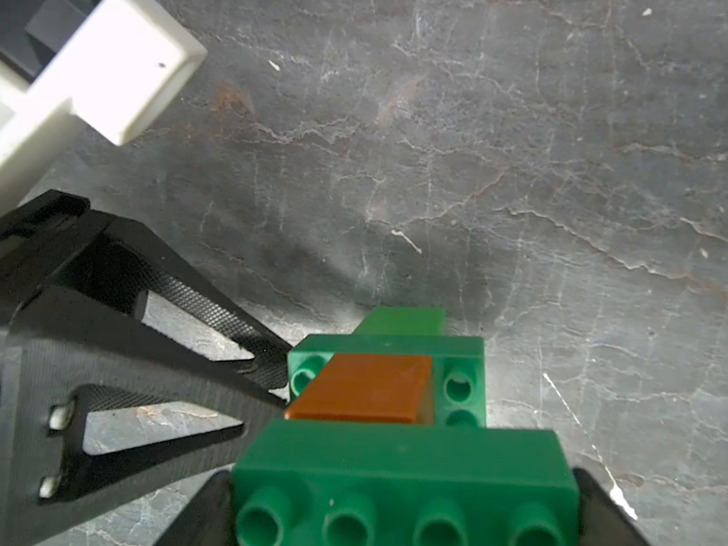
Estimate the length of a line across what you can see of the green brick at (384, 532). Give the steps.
Physical size ≈ 6.0 cm
Edges: (236, 532), (576, 532)
Size in the image = 576 - 236 = 340 px
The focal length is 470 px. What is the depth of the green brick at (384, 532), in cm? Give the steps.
Distance from the camera = focal length × physical size / size in the image = 470 × 6.0 / 340 = 8.3 cm
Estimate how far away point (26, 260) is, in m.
0.130
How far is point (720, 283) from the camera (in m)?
0.180
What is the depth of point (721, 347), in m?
0.182
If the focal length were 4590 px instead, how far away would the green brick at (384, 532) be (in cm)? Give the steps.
Distance from the camera = focal length × physical size / size in the image = 4590 × 6.0 / 340 = 81.0 cm
